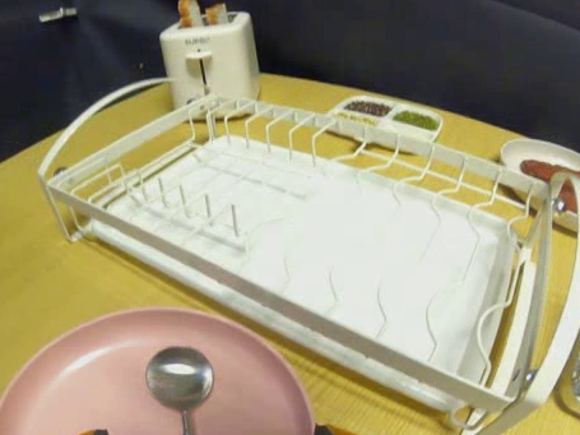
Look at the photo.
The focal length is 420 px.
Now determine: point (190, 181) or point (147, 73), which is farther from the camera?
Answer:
Point (147, 73)
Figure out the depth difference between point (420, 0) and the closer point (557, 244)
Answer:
24.2 cm
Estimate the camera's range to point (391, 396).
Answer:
23.2 cm
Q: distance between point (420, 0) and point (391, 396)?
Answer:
70.4 cm
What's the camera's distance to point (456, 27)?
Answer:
61.7 cm
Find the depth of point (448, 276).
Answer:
32.2 cm
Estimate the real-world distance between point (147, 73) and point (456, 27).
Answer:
73.5 cm
